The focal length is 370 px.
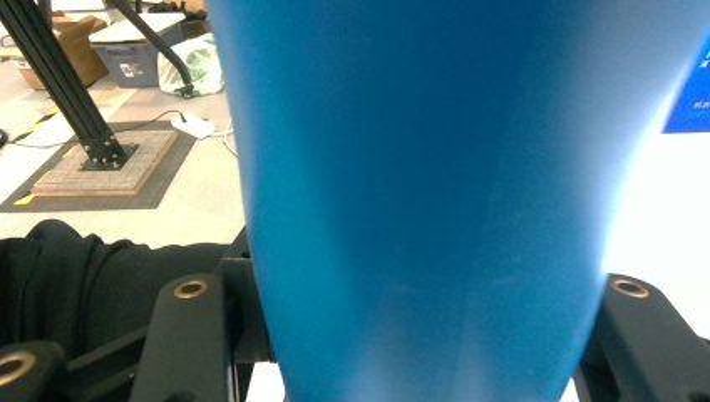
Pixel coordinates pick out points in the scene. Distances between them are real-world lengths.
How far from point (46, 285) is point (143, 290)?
0.245 feet

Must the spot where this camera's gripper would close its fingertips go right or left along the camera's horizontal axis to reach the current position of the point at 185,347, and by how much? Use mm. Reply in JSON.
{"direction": "left", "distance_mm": 37}

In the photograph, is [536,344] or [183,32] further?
[183,32]

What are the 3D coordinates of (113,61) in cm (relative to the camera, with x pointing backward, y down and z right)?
(-206.8, -79.8, -138.2)

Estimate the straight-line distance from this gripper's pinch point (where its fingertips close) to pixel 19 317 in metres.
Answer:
0.331

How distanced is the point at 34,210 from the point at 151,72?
41.74 inches

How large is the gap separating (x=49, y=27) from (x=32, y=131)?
2.782 ft

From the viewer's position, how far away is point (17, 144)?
172.6 cm

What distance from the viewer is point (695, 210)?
25.2 cm

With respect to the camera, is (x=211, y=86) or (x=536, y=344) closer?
(x=536, y=344)

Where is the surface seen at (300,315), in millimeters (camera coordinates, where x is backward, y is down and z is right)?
(-62, 19, -9)

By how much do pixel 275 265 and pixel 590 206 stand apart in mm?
47

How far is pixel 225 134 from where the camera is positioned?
1.645 metres

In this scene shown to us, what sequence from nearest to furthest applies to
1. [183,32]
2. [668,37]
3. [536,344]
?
[668,37] < [536,344] < [183,32]

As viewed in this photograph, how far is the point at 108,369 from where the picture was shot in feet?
0.221

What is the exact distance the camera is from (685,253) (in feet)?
0.738

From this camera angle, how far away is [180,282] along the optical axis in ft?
0.260

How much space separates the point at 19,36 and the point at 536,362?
1721 millimetres

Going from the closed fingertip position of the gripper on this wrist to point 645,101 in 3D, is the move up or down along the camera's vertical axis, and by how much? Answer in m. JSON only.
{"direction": "up", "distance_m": 0.018}

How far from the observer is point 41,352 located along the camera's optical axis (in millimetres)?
62

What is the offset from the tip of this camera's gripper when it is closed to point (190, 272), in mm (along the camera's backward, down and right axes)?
(-229, 61, -163)

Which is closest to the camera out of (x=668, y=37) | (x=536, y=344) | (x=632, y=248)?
(x=668, y=37)

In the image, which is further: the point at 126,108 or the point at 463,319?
the point at 126,108

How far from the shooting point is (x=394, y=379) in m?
0.060

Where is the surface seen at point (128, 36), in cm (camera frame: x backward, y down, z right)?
(-204.0, -92.9, -127.8)

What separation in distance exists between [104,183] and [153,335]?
5.444 feet

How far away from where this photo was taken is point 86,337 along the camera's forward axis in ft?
0.982
